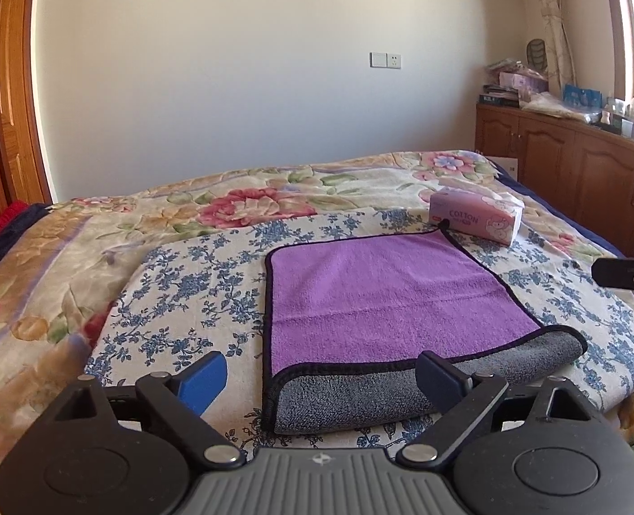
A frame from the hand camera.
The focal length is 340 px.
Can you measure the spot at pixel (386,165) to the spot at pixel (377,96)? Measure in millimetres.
892 mm
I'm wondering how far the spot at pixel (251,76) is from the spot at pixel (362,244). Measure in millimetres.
1397 mm
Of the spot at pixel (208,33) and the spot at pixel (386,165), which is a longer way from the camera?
the spot at pixel (208,33)
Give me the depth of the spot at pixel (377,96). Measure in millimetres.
1648 mm
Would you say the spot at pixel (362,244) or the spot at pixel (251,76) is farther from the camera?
the spot at pixel (251,76)
